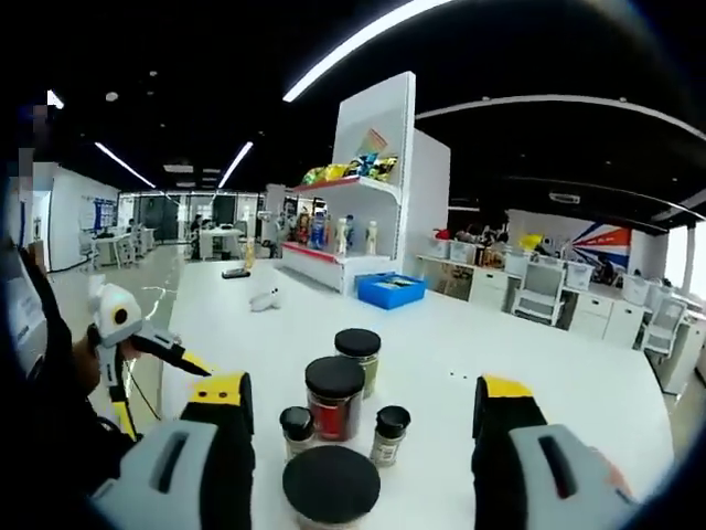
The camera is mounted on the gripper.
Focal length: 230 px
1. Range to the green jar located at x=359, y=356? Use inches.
About 14.6 in.
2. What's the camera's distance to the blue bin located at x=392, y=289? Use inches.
It's 35.1 in away.
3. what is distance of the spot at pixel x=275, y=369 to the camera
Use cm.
Its depth is about 46.0 cm.
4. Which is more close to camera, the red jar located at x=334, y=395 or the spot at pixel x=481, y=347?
Pretty sure it's the red jar located at x=334, y=395.
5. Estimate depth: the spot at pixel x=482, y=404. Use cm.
Close to 7.8 cm.
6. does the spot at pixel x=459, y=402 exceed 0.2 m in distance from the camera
Yes
